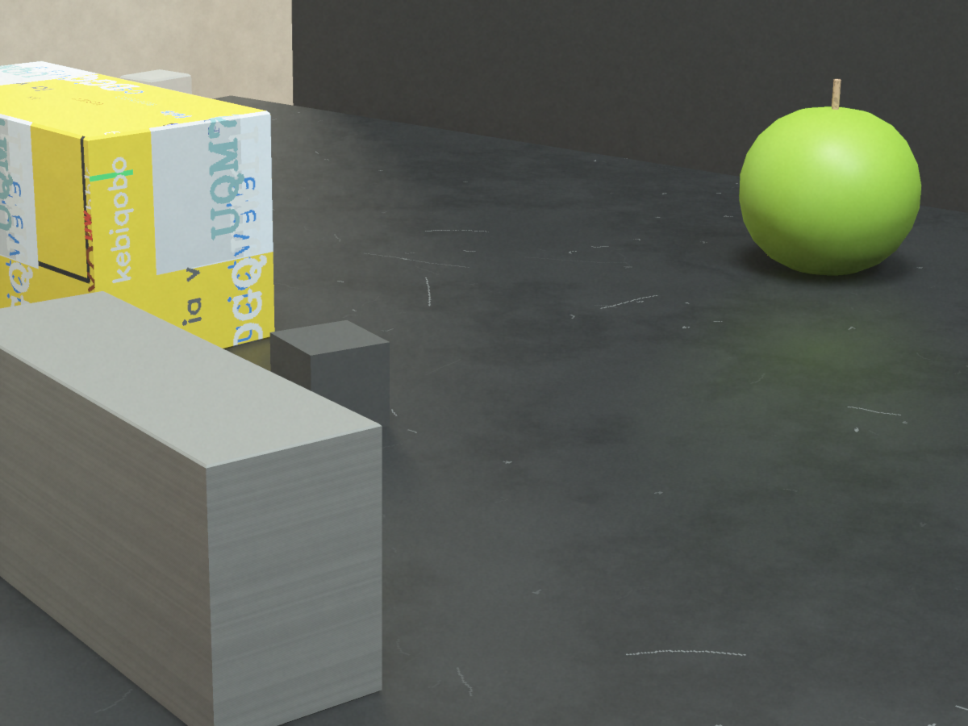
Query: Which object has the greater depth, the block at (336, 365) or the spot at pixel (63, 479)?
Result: the block at (336, 365)
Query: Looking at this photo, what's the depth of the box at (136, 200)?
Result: 531 mm
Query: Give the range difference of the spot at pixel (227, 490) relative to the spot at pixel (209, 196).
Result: -222 mm
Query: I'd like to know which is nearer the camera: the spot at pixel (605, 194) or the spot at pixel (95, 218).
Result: the spot at pixel (95, 218)
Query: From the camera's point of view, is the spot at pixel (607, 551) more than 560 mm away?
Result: no
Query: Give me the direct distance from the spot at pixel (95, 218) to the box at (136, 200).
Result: 14 mm
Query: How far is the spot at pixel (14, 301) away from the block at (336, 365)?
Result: 126 mm
